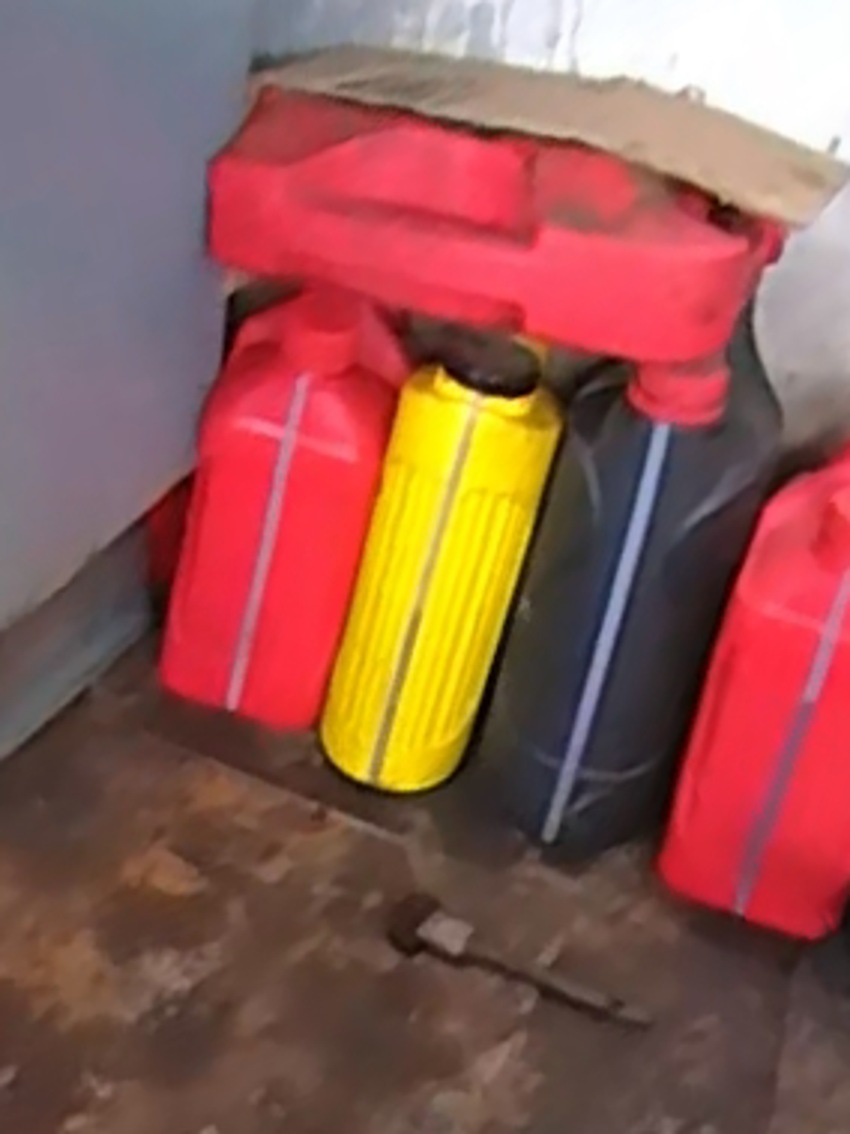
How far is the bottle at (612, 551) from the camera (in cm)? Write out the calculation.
Endpoints: (746, 310), (563, 857)
Real size ≈ 34.7 cm
Size in pixels = √((746 - 563)² + (857 - 310)²) = 577 px
Focal length ≈ 1830 px
Distance from the camera = focal length × real size / size in pixels = 1830 × 34.7 / 577 = 110.1 cm
